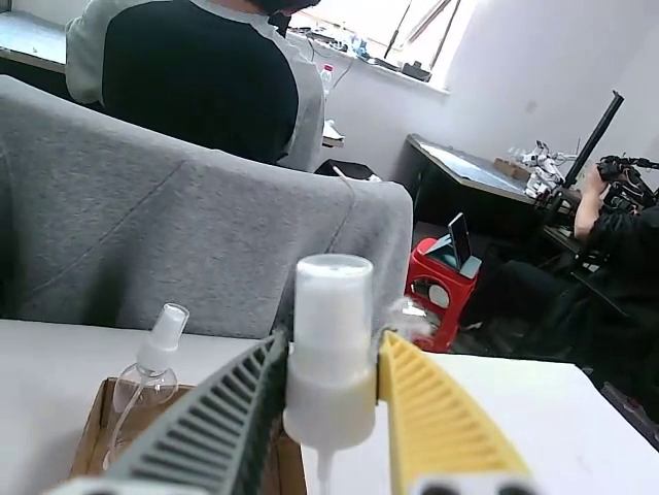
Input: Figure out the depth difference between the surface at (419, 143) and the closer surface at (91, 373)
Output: Approximately 1815 mm.
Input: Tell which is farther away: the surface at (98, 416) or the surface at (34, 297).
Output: The surface at (34, 297).
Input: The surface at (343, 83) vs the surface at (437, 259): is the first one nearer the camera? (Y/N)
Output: N.
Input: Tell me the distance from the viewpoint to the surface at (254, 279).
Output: Approximately 549 mm.
